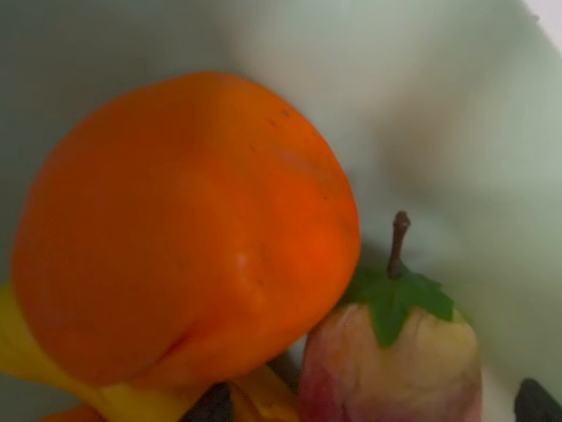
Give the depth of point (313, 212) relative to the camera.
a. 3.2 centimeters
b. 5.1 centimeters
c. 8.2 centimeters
c
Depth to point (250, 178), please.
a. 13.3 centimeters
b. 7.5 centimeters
b
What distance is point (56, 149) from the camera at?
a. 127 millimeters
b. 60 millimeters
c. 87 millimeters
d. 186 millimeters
c
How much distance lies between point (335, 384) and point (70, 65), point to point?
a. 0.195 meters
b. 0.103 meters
b
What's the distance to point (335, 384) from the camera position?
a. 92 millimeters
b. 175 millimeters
a
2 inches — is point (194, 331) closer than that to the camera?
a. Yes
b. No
b
